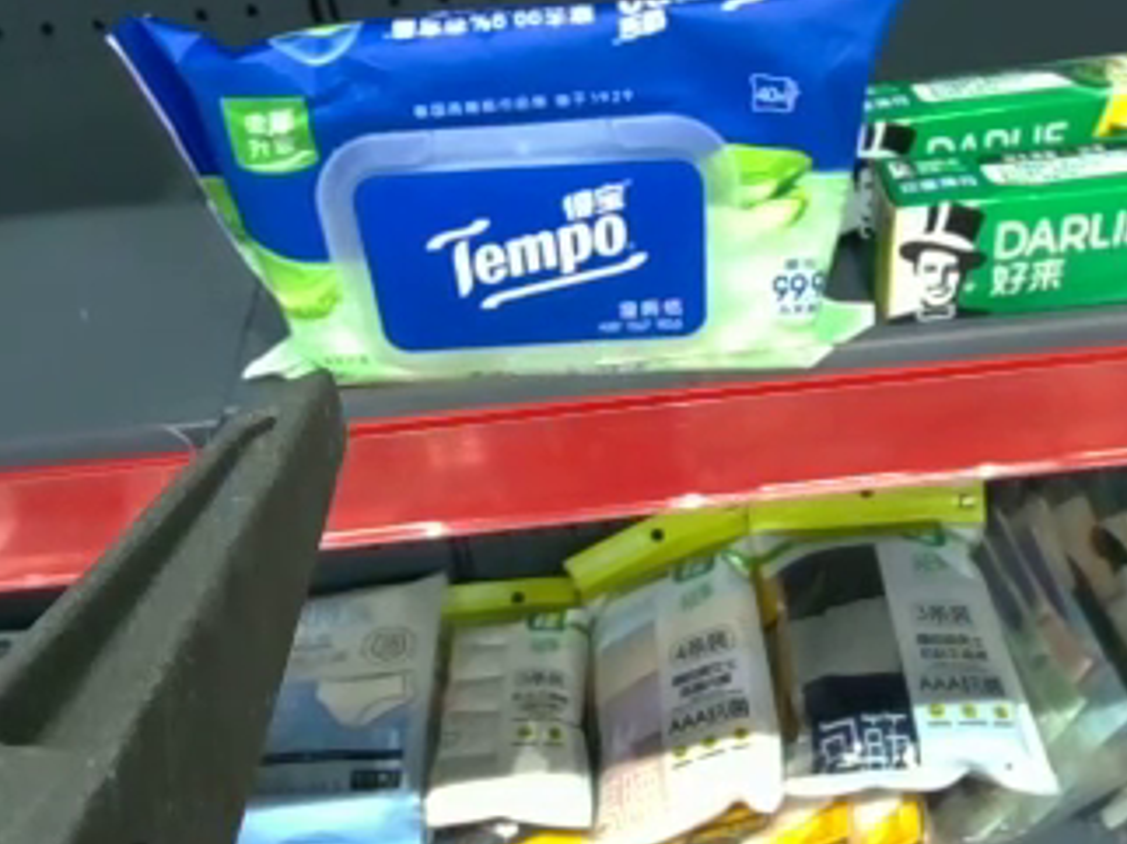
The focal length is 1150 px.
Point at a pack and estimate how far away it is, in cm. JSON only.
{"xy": [526, 190], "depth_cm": 32.9}
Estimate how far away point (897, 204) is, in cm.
38.0
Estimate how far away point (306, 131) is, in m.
0.31
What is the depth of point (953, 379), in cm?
40.3
